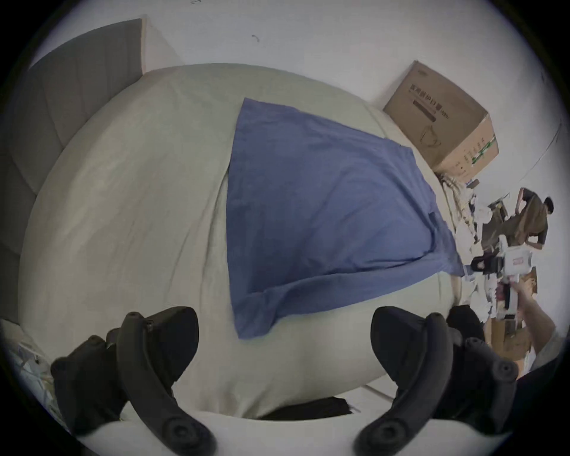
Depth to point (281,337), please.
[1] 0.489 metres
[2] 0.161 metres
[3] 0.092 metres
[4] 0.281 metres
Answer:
2
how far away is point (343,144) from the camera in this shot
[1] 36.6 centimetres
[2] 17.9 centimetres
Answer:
1
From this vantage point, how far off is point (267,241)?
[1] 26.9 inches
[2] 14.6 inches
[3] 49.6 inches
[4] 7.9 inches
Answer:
4
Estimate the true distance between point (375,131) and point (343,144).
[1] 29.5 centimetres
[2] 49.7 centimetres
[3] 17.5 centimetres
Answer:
1
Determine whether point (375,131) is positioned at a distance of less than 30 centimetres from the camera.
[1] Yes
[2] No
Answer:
2
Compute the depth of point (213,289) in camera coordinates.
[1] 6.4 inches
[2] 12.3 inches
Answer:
1
